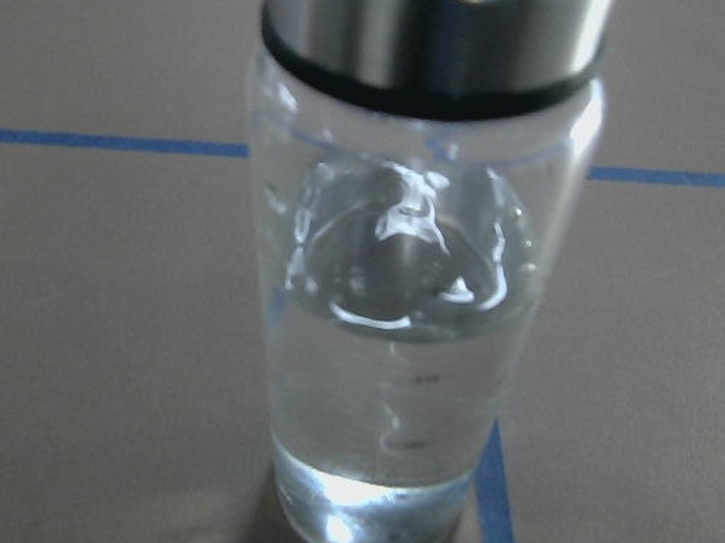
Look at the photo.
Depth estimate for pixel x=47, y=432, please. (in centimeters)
21 centimetres
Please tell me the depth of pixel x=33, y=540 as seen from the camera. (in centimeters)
19 centimetres
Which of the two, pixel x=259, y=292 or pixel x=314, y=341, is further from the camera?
Pixel x=259, y=292
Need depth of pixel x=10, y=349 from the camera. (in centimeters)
23 centimetres
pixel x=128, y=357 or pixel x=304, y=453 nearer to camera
Pixel x=304, y=453
